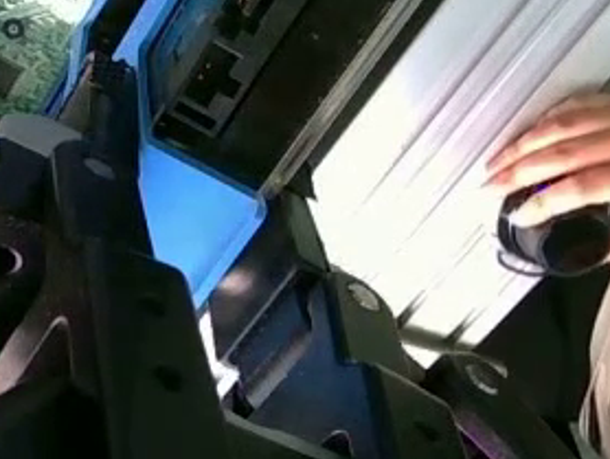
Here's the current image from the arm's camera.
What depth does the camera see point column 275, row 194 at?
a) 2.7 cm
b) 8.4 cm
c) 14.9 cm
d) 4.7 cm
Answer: c) 14.9 cm
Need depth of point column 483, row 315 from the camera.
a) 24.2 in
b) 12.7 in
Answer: a) 24.2 in
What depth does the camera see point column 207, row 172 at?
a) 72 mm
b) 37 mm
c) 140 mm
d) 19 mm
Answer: c) 140 mm
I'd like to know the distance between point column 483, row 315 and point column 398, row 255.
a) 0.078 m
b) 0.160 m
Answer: a) 0.078 m
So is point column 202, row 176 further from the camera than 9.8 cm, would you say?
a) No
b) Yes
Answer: b) Yes
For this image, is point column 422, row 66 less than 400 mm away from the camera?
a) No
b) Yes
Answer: a) No
